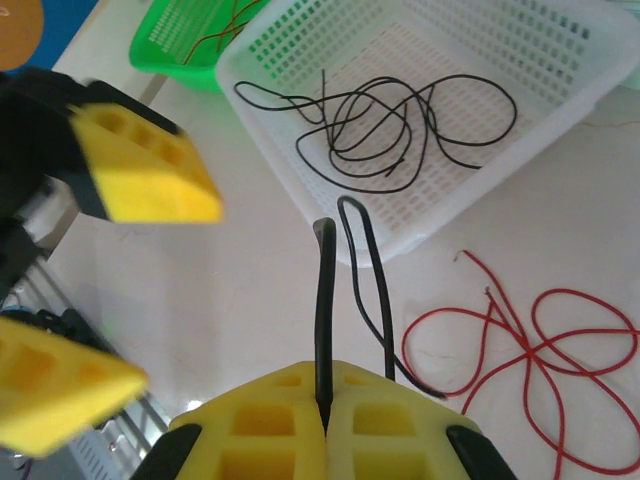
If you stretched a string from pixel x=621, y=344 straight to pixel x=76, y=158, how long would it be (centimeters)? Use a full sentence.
Taking depth into account, pixel x=621, y=344 and pixel x=76, y=158 are 36.5 centimeters apart.
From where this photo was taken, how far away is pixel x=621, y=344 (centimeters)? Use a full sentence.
The range from the camera to pixel x=621, y=344 is 28.8 centimeters.
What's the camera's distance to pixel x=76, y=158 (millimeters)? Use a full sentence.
Along the camera's viewing axis, pixel x=76, y=158 is 158 millimeters out.
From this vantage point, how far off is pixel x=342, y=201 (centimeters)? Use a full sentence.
In this image, the depth of pixel x=342, y=201 is roughly 39.3 centimeters.
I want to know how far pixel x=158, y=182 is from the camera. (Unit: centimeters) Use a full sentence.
The distance between the lens and pixel x=158, y=182 is 15.9 centimeters.
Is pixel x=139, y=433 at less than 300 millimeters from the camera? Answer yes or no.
No
